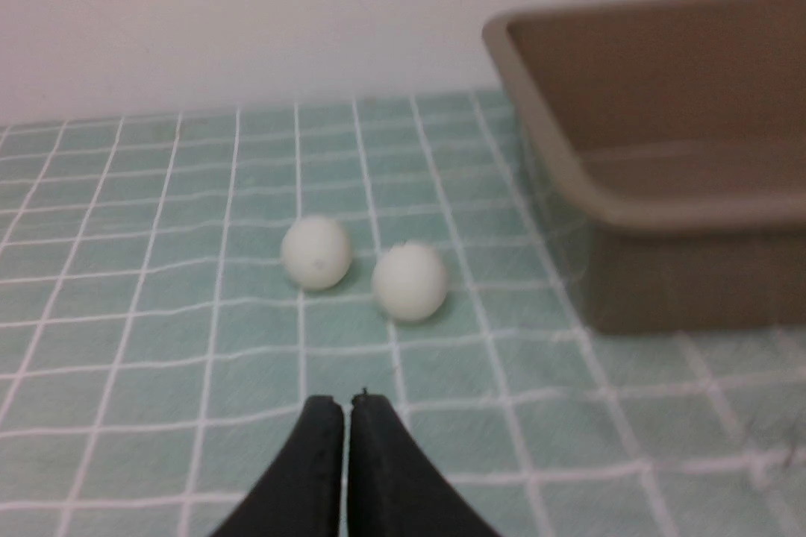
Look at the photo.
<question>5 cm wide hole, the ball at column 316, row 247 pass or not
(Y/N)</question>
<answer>Y.</answer>
